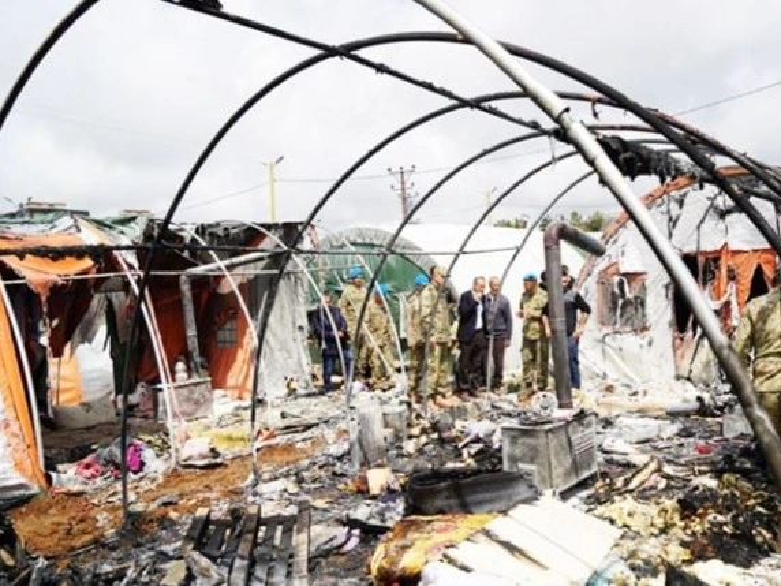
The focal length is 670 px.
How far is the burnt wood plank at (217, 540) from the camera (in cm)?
616.0
